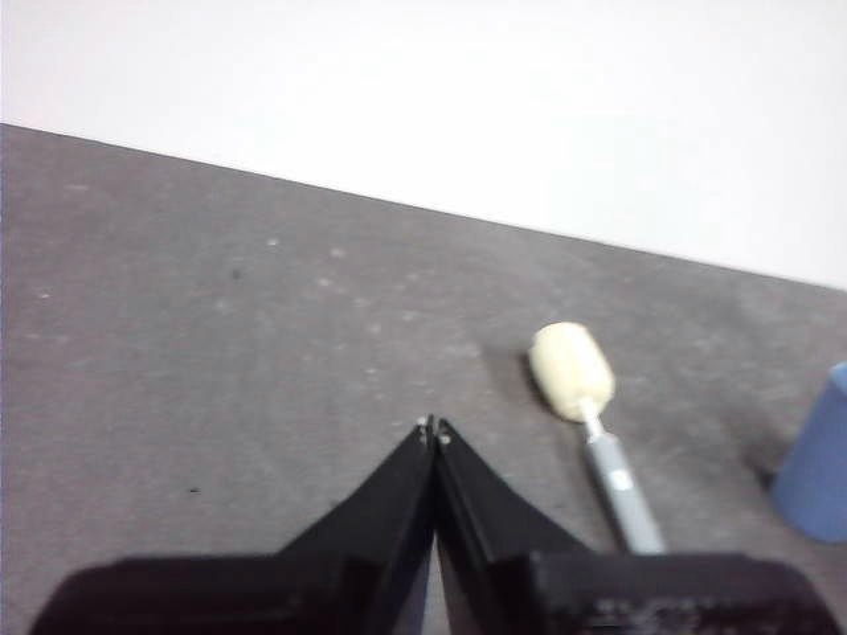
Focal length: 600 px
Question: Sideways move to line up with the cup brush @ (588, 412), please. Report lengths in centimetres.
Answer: Approximately 11.5 centimetres to the right.

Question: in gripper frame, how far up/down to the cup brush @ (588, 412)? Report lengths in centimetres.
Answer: The gripper should go 15.0 centimetres down.

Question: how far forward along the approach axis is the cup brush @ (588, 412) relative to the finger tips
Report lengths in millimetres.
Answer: It's 280 millimetres.

